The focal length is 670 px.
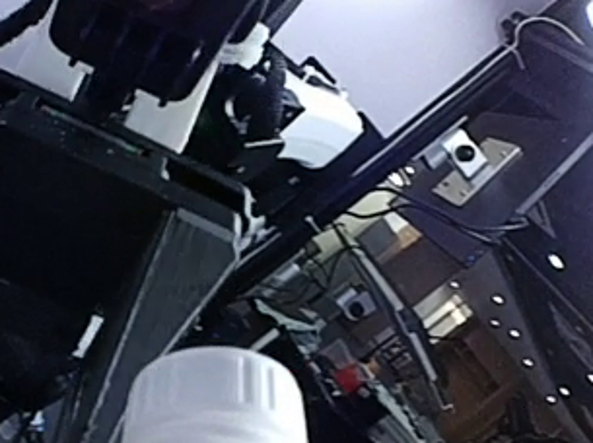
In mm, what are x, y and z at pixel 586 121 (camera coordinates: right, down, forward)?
(342, -117, 731)

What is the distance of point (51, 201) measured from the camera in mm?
161

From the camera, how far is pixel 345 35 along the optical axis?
738mm

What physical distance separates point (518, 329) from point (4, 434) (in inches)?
205.05

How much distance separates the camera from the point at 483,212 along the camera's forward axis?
77.9cm

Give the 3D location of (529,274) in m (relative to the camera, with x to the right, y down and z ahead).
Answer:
(1.908, 0.416, 5.223)

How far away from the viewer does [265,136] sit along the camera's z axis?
0.300 m

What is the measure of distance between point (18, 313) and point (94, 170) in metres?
0.057

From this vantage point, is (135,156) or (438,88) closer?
(135,156)

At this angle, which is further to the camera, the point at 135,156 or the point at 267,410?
the point at 135,156

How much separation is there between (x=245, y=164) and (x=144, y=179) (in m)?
0.140

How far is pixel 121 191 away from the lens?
16.0 cm

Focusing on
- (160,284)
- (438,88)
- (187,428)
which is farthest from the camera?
(438,88)

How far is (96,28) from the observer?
0.129m

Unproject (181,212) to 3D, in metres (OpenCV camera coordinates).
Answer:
(-0.028, -0.002, 0.159)

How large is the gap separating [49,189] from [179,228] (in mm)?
35

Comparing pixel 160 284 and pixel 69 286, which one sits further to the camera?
pixel 69 286

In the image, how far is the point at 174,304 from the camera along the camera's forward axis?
0.483 ft

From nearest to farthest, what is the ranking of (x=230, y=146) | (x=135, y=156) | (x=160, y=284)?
1. (x=160, y=284)
2. (x=135, y=156)
3. (x=230, y=146)

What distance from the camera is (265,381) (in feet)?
0.334

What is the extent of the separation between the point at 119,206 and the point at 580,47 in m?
0.705

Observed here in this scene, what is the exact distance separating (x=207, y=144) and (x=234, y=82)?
0.095 feet

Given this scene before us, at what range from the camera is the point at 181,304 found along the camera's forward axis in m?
0.148
